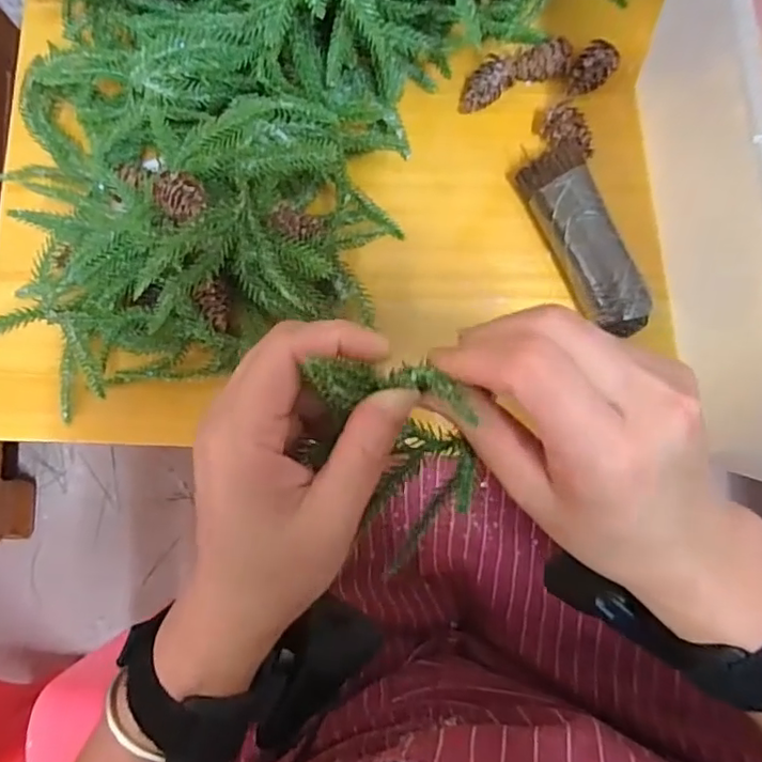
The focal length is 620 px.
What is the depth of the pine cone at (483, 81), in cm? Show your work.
Edge pixels: (457, 109), (512, 59)
Actual size ≈ 4.5 cm
Size in the image = √((512 − 457)² + (109 − 59)²) = 74 px
Depth = focal length × actual size ÷ size in the image = 620 × 4.5 ÷ 74 = 37.7 cm
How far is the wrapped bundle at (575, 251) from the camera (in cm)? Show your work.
Edge pixels: (540, 152), (635, 334)
Actual size ≈ 11.9 cm
Size in the image = √((635 − 540)² + (334 − 152)²) = 205 px
Depth = focal length × actual size ÷ size in the image = 620 × 11.9 ÷ 205 = 36.0 cm
